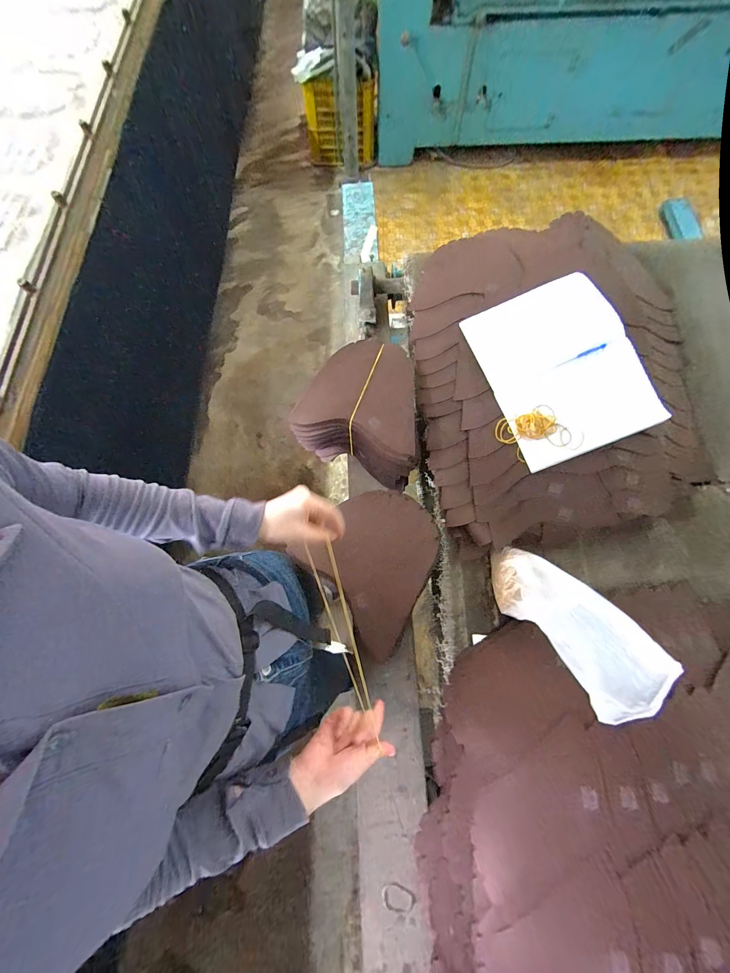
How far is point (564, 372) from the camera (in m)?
0.617
